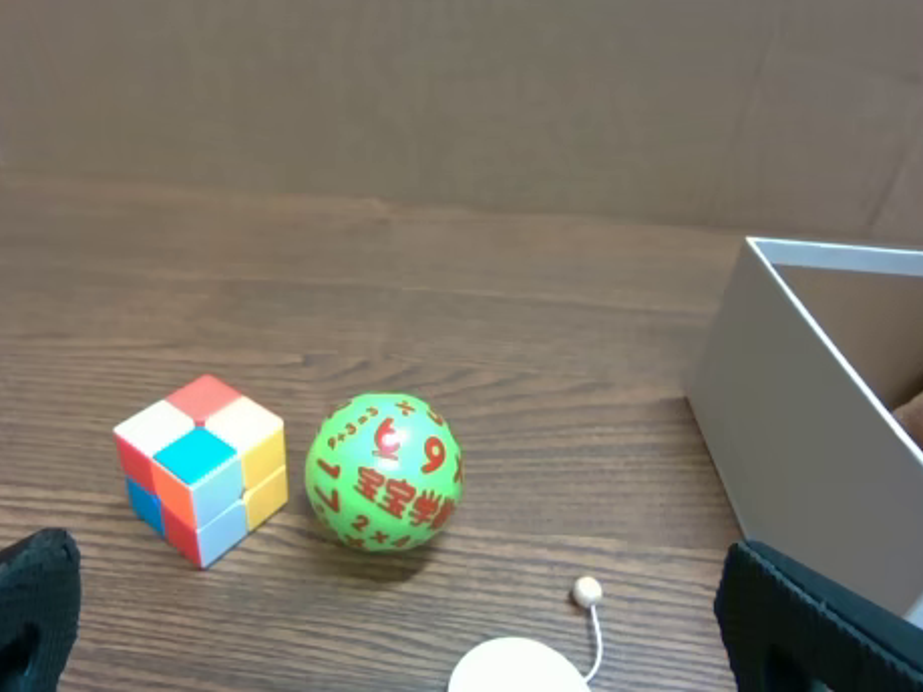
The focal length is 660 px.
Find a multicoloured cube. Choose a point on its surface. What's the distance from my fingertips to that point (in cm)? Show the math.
Where the fingertips would meet: pixel (398, 563), depth ≈ 9.5 cm
Multicoloured cube: pixel (204, 441), depth ≈ 26.1 cm
Forward = object depth − fingertip depth = 26.1 − 9.5 = 16.6 cm
Right of the fingertips ≈ -7.9 cm
Down from the fingertips ≈ 1.0 cm
Total distance = √(forward² + right² + down²) = √(16.6² + (-7.9)² + 1.0²) = 18.4 cm
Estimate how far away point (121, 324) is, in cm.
41.5
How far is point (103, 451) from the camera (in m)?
0.32
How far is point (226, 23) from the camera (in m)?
0.52
